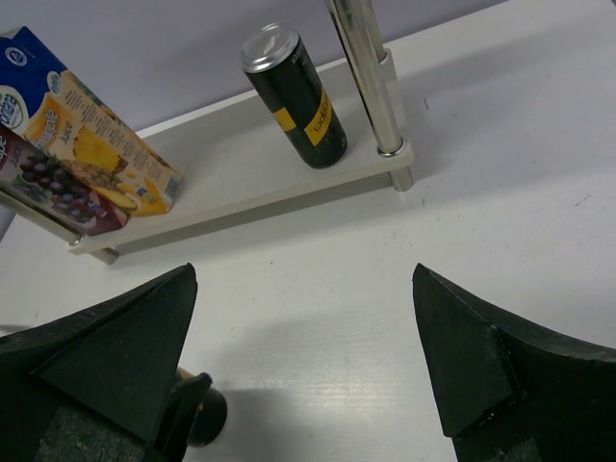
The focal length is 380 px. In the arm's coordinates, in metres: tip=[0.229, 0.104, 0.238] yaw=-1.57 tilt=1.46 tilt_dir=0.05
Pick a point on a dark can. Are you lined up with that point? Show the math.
Dark can: pixel (281, 71)
Where the gripper would land if it went straight down: (416, 384)
Error right in the picture ≈ -0.046 m
Error up in the picture ≈ 0.214 m
Picture right, in the arm's axes = (cos(yaw), sin(yaw)) = (cos(-1.57), sin(-1.57)) = (0.001, -1.000)
Picture up, in the arm's axes = (-sin(yaw), cos(yaw)) = (1.000, 0.001)
Move = error right × picture right + error up × picture up = -0.046 × (0.001, -1.000) + 0.214 × (1.000, 0.001) = (0.214, 0.046) m
Goal = tip + move = (0.229, 0.104) + (0.214, 0.046) = (0.443, 0.150) m
Length of the move = √(0.214² + 0.046²) = 0.219 m
Lined up (within 0.02 m)? 0.219 ≥ 0.02, so no
